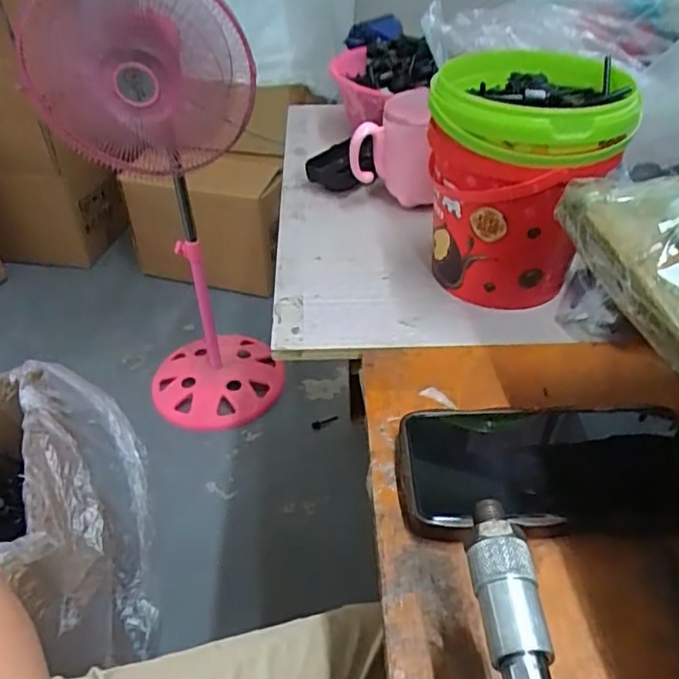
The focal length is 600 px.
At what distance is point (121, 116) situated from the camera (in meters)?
1.00

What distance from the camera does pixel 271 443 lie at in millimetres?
1272

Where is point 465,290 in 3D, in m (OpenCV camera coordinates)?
(0.097, -0.038, 0.461)

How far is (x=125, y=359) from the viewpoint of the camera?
1522 mm

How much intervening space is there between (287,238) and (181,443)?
874mm

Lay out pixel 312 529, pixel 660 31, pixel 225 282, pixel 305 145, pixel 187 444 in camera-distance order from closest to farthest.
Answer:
pixel 660 31 → pixel 305 145 → pixel 312 529 → pixel 187 444 → pixel 225 282

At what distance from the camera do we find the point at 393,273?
1.635 feet

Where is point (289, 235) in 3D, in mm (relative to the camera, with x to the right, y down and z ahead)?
(-44, -93, 533)

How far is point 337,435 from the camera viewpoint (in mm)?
1275

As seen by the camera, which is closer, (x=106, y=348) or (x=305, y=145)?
(x=305, y=145)

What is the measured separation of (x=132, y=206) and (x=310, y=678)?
1.61m

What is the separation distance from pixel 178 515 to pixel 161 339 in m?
0.53

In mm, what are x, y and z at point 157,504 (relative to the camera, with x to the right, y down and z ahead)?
(-365, 331, 1201)

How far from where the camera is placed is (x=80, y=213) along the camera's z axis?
5.848 ft

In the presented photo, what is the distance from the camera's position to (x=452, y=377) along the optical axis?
39.6cm

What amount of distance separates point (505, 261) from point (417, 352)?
0.306 feet

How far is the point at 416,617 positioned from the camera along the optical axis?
0.918ft

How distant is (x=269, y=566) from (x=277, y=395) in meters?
0.38

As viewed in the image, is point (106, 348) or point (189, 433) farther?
point (106, 348)

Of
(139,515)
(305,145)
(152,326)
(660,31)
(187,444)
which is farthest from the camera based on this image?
(152,326)

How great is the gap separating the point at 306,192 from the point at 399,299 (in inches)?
7.57

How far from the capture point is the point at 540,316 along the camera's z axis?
45.8cm

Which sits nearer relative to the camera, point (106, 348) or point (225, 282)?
point (106, 348)
